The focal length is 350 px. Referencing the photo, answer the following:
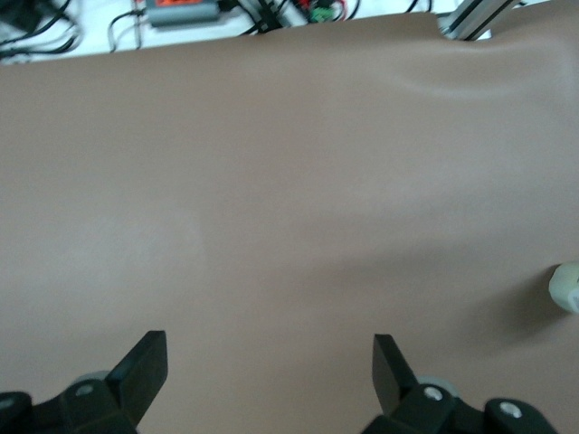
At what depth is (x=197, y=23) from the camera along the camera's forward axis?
1.622 ft

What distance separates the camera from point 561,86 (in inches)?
20.76

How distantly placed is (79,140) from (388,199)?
425 millimetres

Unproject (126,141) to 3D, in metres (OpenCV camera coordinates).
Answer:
(-0.221, -0.106, 0.465)

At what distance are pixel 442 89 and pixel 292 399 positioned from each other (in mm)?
485

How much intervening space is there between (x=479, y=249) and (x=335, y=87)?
0.311 m

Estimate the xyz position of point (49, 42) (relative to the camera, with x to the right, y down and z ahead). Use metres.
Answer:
(-0.331, -0.244, 0.474)

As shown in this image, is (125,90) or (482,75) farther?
(482,75)

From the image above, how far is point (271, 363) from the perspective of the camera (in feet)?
1.531

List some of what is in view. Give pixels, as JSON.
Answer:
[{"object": "can", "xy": [566, 287]}]

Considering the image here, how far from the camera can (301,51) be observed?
49.3 centimetres

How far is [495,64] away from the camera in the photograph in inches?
20.44

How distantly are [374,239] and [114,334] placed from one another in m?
0.368

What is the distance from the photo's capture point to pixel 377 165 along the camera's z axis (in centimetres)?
49.5

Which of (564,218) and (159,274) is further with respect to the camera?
(564,218)

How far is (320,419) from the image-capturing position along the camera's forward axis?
0.469m

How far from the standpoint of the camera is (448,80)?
1.676ft

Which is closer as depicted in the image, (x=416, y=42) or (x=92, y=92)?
(x=92, y=92)
